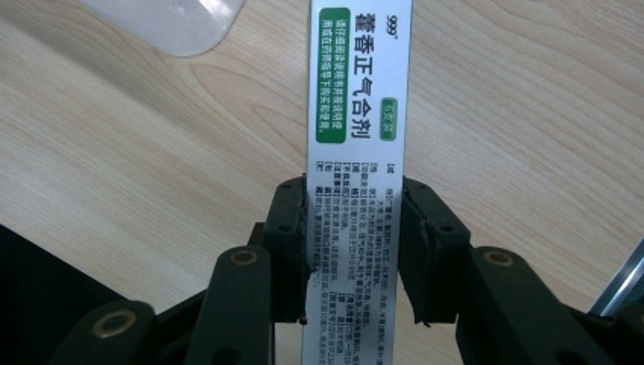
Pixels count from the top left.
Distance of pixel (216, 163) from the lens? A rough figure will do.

18cm.

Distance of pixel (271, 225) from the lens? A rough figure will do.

8cm.

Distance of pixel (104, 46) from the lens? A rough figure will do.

18cm.

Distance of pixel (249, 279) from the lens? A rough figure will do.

6cm.

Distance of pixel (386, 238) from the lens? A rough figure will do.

10cm.

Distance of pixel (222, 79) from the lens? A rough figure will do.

18cm.

